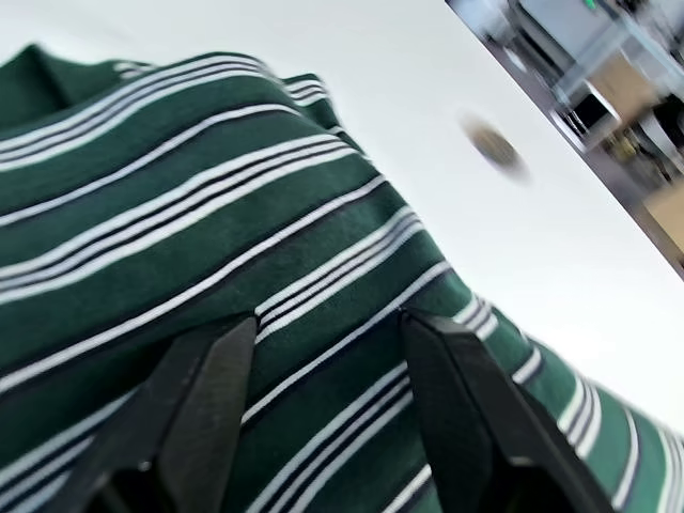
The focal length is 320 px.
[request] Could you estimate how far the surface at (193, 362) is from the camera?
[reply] Approximately 0.07 m
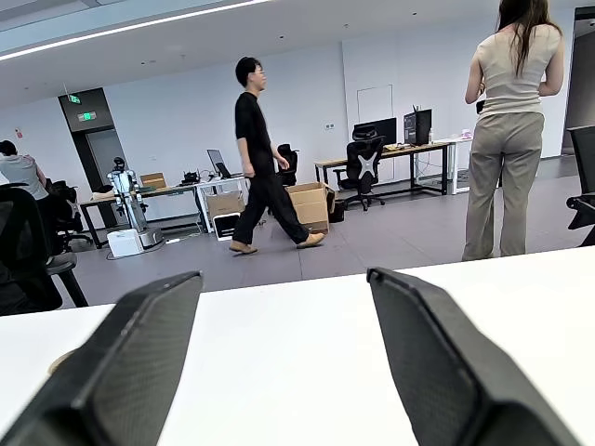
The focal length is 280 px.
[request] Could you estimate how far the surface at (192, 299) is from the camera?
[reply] Approximately 0.09 m
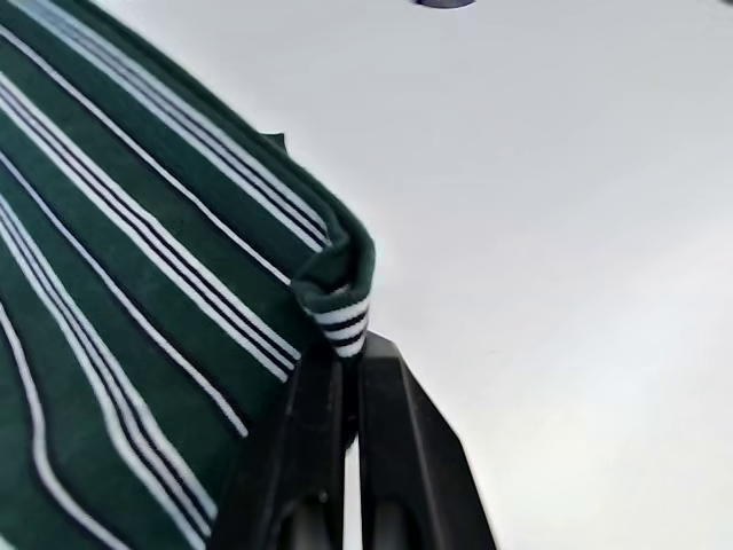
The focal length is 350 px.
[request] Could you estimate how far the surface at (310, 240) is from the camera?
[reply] Approximately 0.11 m
